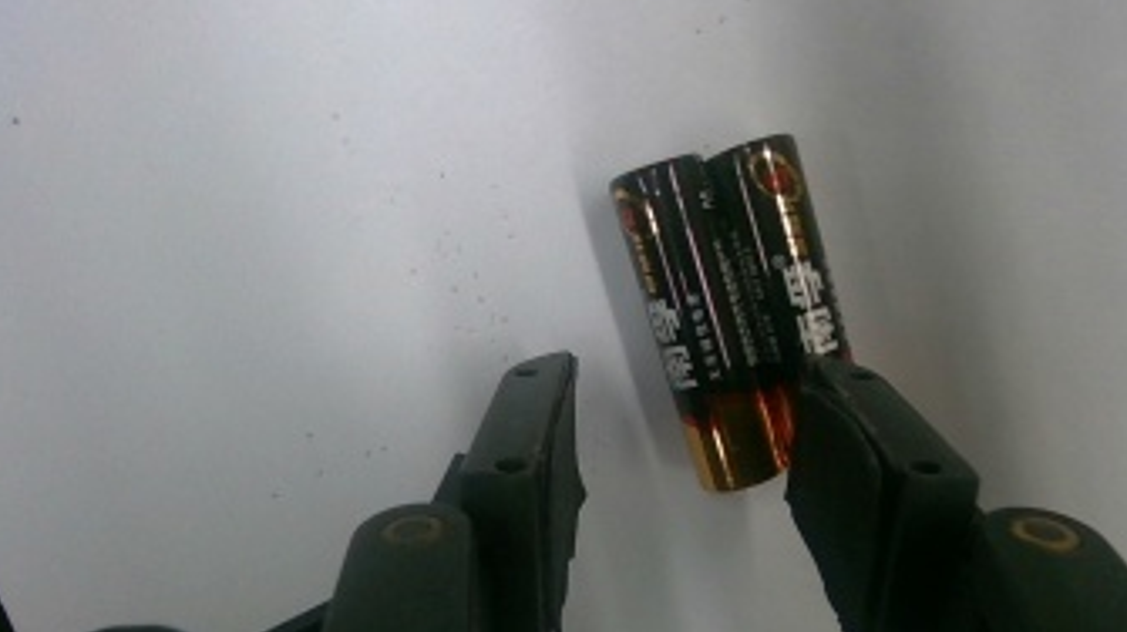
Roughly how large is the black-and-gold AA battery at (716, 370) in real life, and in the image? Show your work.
Actual span ≈ 4.8 cm
Edge pixels: (653, 165), (751, 483)
Apparent span = √((751 - 653)² + (483 - 165)²) = 333 px
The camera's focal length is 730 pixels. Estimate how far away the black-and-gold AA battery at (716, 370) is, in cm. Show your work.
Distance from the camera = focal length × actual span / apparent span = 730 × 4.8 / 333 = 10.5 cm
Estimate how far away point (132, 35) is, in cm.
10.2
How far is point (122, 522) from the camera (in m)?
0.111
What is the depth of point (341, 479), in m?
0.114
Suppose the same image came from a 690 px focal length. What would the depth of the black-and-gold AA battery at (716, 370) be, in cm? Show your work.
Distance from the camera = focal length × actual span / apparent span = 690 × 4.8 / 333 = 9.9 cm
